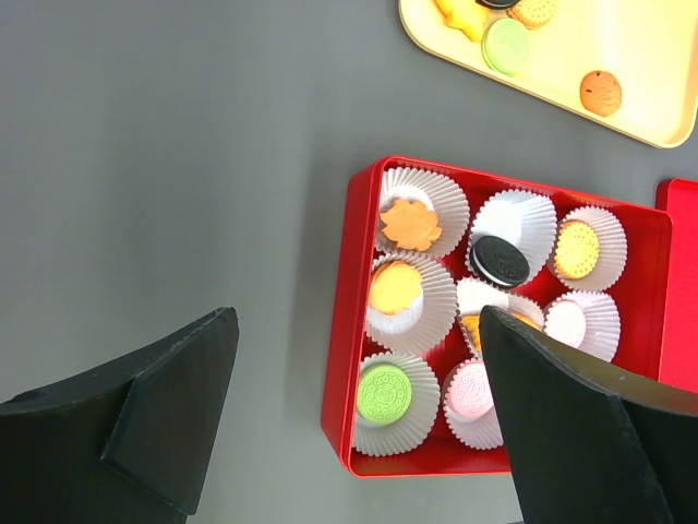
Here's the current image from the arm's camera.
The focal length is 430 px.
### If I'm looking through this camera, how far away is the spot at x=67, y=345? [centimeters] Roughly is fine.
The camera is 26 cm from the spot at x=67, y=345.

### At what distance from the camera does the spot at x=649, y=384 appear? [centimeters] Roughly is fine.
The camera is 8 cm from the spot at x=649, y=384.

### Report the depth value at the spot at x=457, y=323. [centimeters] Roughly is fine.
I'd estimate 34 cm.

